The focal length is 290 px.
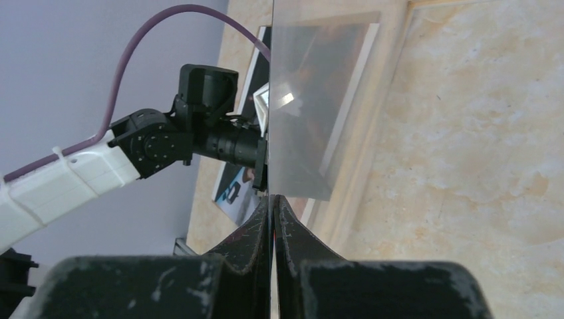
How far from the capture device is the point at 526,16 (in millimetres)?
268

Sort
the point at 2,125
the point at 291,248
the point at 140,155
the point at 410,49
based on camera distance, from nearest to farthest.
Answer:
1. the point at 291,248
2. the point at 140,155
3. the point at 410,49
4. the point at 2,125

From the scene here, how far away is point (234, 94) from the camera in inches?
14.60

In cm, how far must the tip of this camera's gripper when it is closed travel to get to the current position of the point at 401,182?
23.8

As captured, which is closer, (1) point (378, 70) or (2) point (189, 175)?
(1) point (378, 70)

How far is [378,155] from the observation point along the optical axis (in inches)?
14.40

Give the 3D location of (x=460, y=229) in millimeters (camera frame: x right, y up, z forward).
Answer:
(178, -68, 285)

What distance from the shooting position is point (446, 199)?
11.76 inches

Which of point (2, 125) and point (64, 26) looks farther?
point (64, 26)

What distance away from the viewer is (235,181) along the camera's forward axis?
1.986 feet

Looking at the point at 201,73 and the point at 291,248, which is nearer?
the point at 291,248

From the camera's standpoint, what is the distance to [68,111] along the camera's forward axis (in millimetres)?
620

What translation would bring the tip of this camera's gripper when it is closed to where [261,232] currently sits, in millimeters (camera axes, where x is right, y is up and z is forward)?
(-3, -3, -54)

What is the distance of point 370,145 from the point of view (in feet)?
1.237

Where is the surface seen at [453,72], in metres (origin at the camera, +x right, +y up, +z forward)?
(0.187, 0.097, 0.310)

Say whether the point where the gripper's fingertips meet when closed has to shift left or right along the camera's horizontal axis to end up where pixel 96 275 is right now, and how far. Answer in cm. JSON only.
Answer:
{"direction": "left", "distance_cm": 1.7}

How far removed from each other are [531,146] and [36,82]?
81.1 cm

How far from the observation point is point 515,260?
0.250m

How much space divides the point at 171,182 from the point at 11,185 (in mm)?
494

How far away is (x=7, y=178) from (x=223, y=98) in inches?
9.46

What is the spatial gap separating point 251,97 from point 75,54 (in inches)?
15.58

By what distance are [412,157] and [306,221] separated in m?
0.183

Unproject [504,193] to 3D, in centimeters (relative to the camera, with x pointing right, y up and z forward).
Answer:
(20.5, -3.0, 26.2)

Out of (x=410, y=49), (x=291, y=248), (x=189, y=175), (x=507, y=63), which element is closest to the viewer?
(x=291, y=248)

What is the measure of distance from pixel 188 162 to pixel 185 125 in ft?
0.161

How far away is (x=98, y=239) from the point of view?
686 mm

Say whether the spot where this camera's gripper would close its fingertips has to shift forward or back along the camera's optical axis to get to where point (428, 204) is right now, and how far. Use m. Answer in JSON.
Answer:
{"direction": "forward", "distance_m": 0.163}
